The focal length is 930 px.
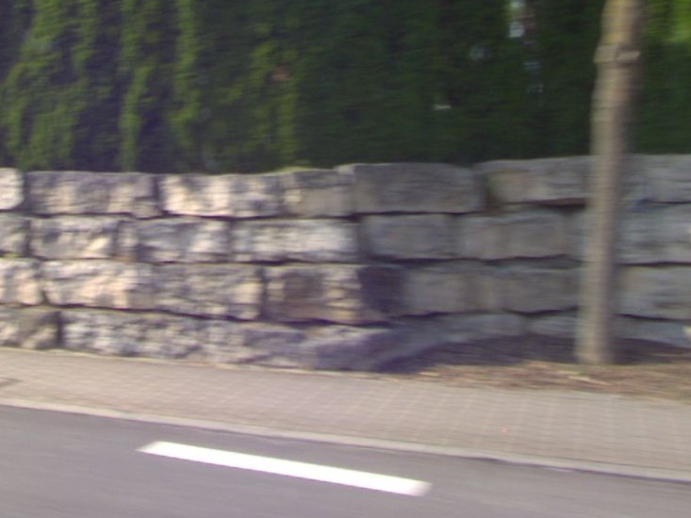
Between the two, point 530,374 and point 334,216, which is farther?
point 334,216

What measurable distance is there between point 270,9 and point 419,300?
10.1 ft

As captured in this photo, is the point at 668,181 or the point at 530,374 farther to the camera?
the point at 668,181

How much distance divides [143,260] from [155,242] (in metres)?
0.22

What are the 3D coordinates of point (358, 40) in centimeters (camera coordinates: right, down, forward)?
(11, -206, 921)

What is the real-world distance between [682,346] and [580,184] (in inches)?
65.5

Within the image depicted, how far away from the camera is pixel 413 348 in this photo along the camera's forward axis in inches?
332

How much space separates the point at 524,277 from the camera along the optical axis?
9.32 metres

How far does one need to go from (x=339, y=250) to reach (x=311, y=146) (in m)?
1.20

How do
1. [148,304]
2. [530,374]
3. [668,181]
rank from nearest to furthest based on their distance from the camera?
[530,374] → [148,304] → [668,181]

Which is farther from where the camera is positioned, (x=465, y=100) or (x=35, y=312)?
(x=465, y=100)

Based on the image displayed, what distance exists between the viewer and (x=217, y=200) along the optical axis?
8740 mm

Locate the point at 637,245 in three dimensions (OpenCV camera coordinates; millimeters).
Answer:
(2565, -143, 9263)

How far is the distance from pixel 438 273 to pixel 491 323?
0.64 m

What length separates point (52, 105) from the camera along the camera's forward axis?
31.1ft

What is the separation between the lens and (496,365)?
820 cm

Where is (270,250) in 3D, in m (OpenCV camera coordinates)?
(-0.70, -0.07, 8.51)

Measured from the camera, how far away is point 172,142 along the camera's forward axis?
9.27 meters

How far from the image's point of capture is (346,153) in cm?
920

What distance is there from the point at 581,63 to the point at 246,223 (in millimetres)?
3918

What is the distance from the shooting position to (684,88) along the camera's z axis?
381 inches

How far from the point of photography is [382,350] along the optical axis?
8155 mm

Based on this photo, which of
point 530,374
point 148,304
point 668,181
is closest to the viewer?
point 530,374
